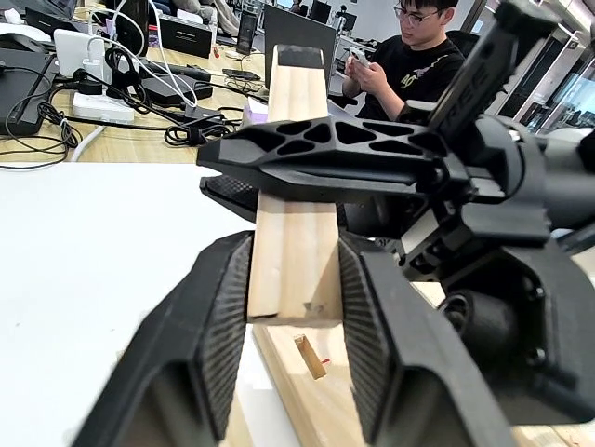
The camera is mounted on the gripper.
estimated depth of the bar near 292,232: 97 millimetres.
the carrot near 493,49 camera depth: No carrot in this image.
